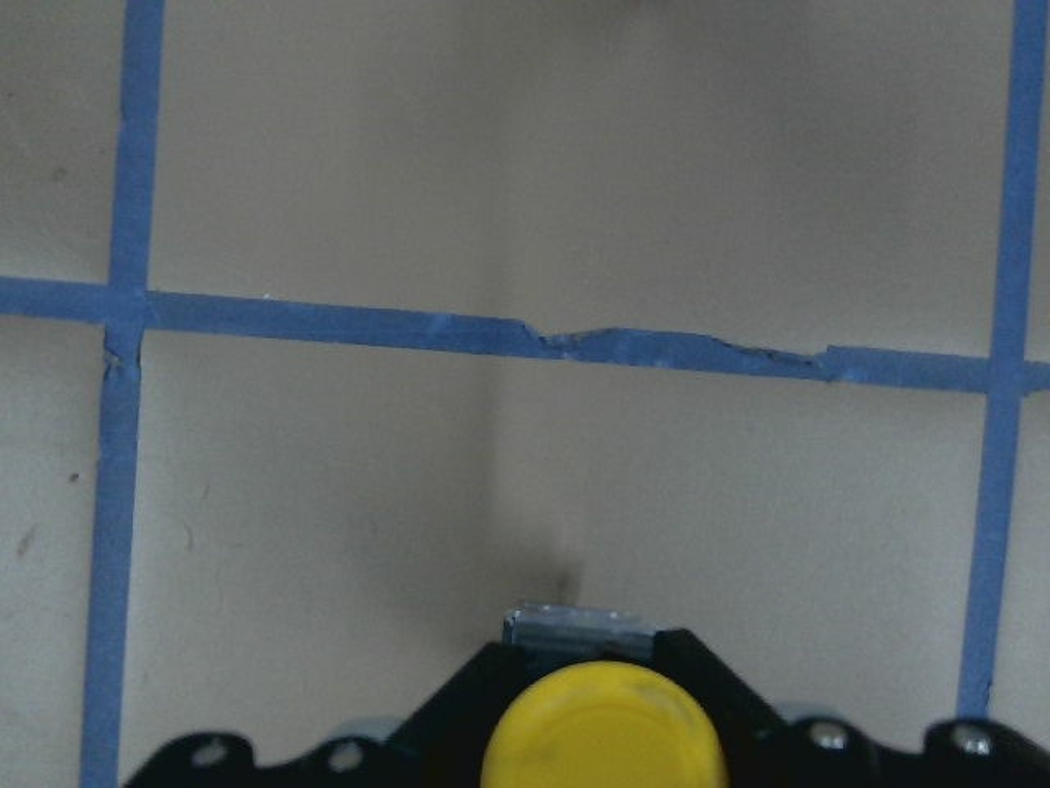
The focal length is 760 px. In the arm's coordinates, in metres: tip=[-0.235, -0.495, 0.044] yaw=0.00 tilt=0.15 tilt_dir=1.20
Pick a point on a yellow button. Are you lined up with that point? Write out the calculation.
Yellow button: pixel (606, 726)
Where the gripper would land: (584, 668)
Offset right in the picture ≈ -0.001 m
Offset up in the picture ≈ 0.004 m
Picture right, in the arm's axes = (cos(yaw), sin(yaw)) = (cos(0.00), sin(0.00)) = (1.000, 0.000)
Picture up, in the arm's axes = (-sin(yaw), cos(yaw)) = (0.000, 1.000)
Move = offset right * picture right + offset up * picture up = -0.001 * (1.000, 0.000) + 0.004 * (0.000, 1.000) = (-0.001, 0.004) m
New position = tip + move = (-0.235, -0.495) + (-0.001, 0.004) = (-0.236, -0.491) m
Length of the move = sqrt((-0.001)^2 + 0.004^2) = 0.004 m
Lined up (within 0.02 m)? 0.004 < 0.02, so yes
